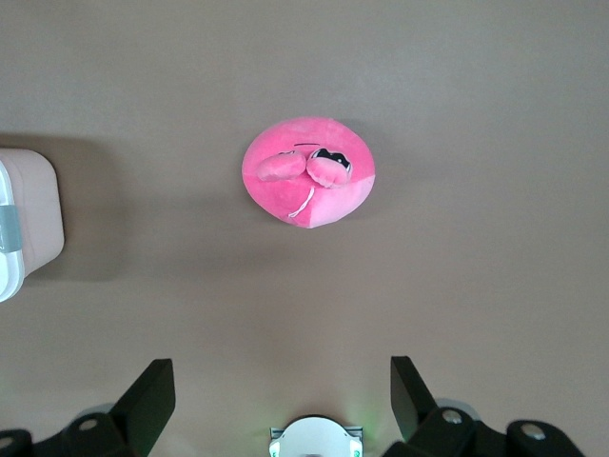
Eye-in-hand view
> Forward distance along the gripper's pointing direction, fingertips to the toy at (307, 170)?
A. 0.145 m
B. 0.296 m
B. 0.296 m
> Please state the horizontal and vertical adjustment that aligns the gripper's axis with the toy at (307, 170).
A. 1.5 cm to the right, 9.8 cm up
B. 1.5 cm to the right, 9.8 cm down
A. 1.5 cm to the right, 9.8 cm up
